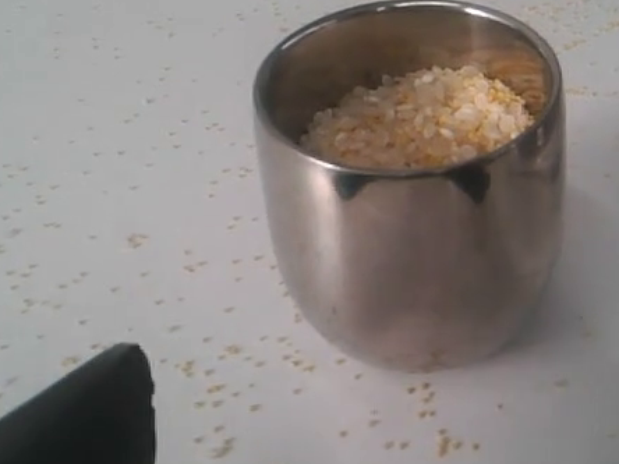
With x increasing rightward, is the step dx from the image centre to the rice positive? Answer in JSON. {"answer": "yes"}
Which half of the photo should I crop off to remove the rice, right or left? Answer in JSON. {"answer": "right"}
